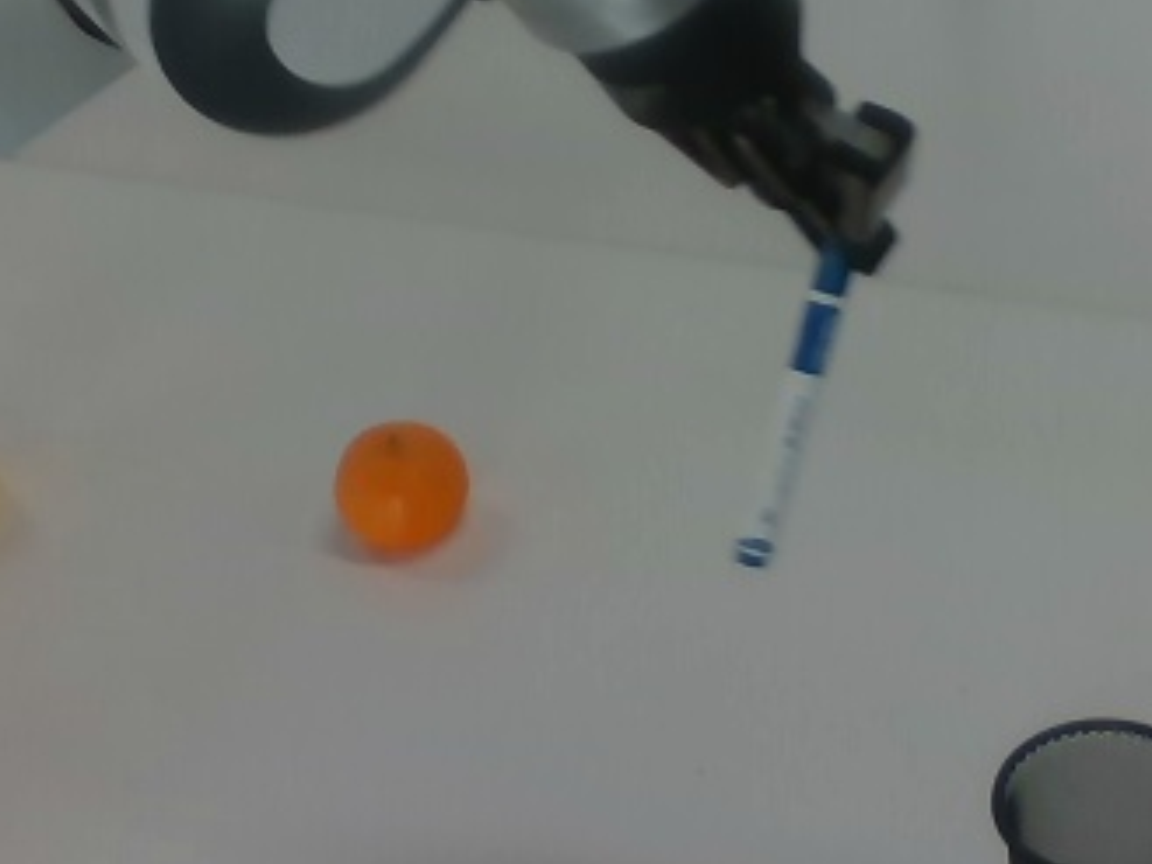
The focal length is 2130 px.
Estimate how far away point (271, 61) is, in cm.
57.3
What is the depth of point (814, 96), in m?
0.722
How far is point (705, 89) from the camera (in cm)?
69.6
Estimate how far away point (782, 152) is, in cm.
74.5
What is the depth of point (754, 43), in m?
0.694
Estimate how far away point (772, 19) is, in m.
0.697
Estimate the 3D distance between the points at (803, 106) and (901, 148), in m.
0.037
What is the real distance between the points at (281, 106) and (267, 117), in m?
0.008
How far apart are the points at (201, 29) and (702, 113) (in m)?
0.193
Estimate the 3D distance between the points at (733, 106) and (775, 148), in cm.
4.4
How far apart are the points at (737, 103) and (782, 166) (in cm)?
5.1
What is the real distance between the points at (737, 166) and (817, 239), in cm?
6.1
